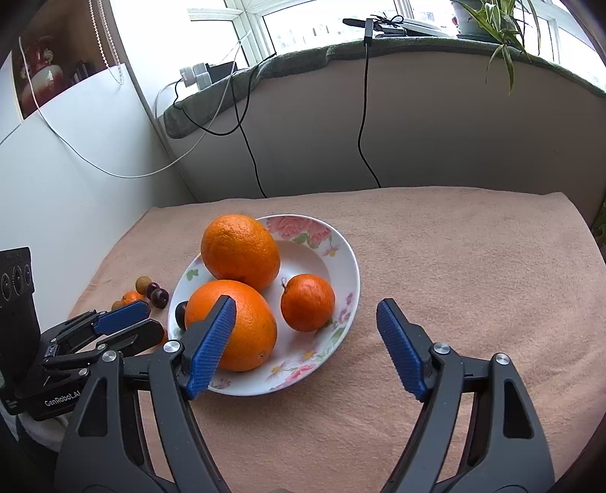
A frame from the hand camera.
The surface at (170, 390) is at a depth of 4.8 centimeters.
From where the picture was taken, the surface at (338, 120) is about 35.4 centimeters away.
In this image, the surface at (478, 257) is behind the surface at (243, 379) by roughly 3.6 centimeters.
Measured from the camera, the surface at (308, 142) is 39.8 centimeters away.
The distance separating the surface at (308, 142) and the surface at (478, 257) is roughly 33.4 centimeters.
